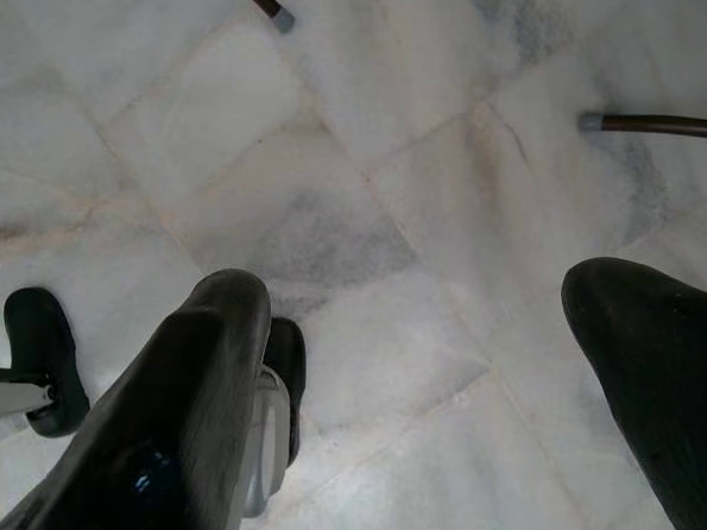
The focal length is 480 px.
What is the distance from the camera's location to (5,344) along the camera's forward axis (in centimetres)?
61.0

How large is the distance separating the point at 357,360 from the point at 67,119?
48.3 centimetres

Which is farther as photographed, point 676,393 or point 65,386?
point 65,386

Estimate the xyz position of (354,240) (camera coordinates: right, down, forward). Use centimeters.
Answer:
(0.1, -3.3, 63.0)

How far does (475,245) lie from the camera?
64.1cm

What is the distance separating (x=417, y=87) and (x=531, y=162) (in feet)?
0.604

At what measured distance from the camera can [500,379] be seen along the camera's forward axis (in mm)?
642

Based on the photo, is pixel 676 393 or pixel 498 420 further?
pixel 498 420

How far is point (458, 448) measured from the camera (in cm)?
63.9

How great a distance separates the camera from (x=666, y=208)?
661 millimetres

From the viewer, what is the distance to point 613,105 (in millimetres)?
648

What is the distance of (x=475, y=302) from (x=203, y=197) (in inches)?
15.09

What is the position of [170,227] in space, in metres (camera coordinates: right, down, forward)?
(-0.237, -0.049, 0.615)

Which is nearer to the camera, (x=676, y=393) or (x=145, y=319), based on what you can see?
(x=676, y=393)

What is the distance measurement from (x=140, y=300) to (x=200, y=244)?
0.344 feet

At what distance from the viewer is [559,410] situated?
64.8 centimetres

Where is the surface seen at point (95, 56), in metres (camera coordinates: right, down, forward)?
(-0.327, -0.264, 0.596)

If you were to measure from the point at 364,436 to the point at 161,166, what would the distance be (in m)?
0.440

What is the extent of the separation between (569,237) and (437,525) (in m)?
0.426

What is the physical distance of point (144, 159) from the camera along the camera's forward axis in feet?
2.001

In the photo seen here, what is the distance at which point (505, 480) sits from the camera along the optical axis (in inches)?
25.34
